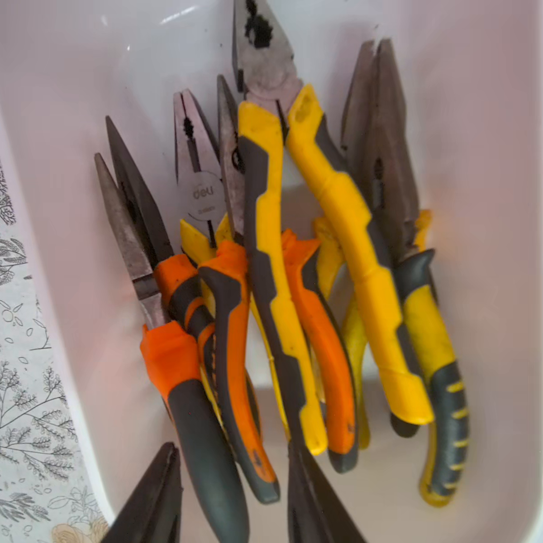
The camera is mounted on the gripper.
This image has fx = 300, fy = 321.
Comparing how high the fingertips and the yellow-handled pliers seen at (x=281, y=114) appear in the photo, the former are lower.
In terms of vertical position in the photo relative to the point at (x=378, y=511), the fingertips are further up.
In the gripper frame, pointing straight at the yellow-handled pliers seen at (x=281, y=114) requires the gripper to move up.
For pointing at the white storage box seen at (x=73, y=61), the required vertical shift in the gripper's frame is up.
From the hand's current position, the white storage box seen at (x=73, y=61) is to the left.
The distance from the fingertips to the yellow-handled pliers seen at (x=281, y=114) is 11.4 cm.
